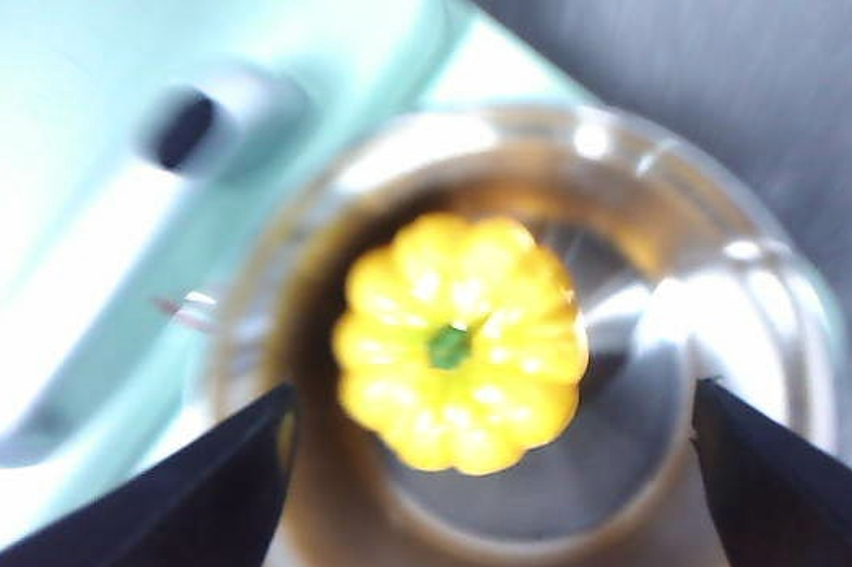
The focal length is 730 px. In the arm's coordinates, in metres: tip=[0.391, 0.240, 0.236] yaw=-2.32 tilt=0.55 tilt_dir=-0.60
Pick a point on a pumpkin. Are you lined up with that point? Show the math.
Pumpkin: at (459, 361)
Going straight down, the gripper lands at: (521, 386)
Gap right in the picture ≈ -0.017 m
Gap up in the picture ≈ 0.007 m
Picture right, in the arm's axes = (cos(yaw), sin(yaw)) = (cos(-2.32), sin(-2.32)) = (-0.681, -0.732)
Picture up, in the arm's axes = (-sin(yaw), cos(yaw)) = (0.732, -0.681)
Move = gap right × picture right + gap up × picture up = -0.017 × (-0.681, -0.732) + 0.007 × (0.732, -0.681) = (0.017, 0.008) m
Target = tip + move = (0.391, 0.240) + (0.017, 0.008) = (0.408, 0.248) m
Distance to move = √(0.017² + 0.008²) = 0.019 m
Lined up (within 0.02 m)? 0.019 < 0.02, so yes
